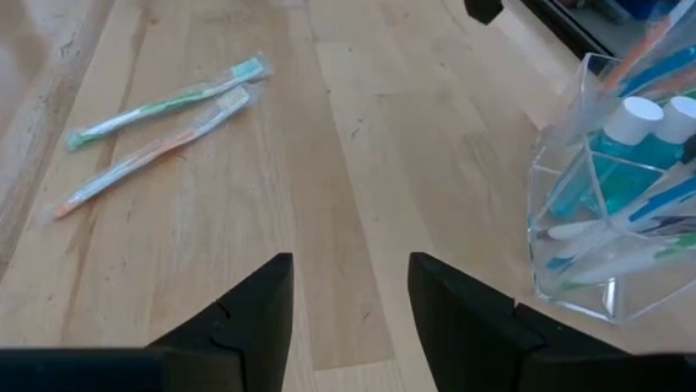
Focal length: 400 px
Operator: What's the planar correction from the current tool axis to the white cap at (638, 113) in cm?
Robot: right 17.7 / up 2.3
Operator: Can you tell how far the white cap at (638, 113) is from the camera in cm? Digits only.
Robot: 22.8
